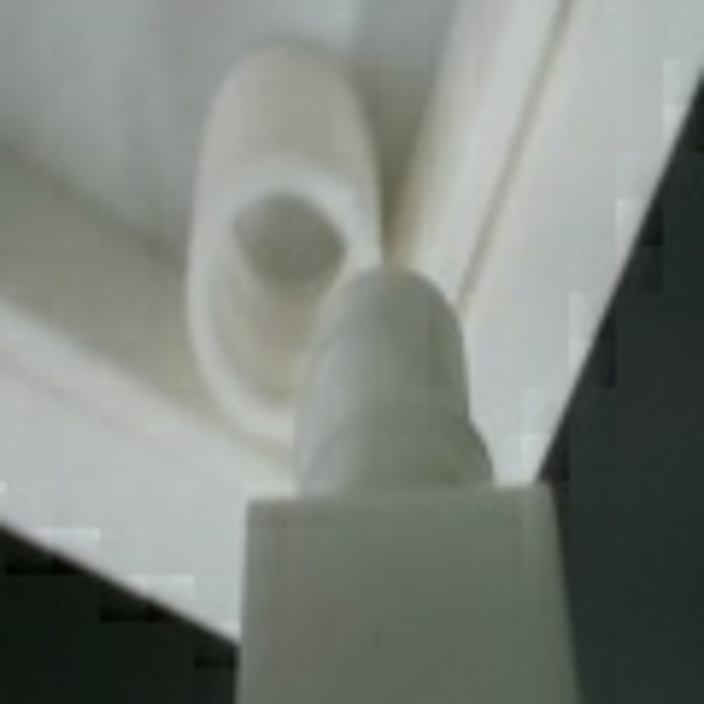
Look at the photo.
The straight-line distance between point (237,143) and the round socket at (272,237) is 0.019 meters.
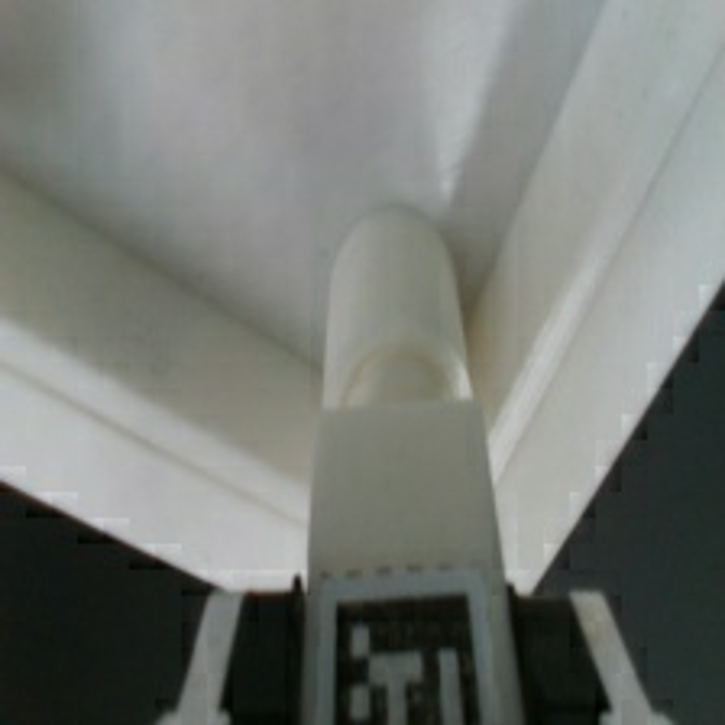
The straight-line distance between point (635,270) and point (292,432) is 0.074 meters.
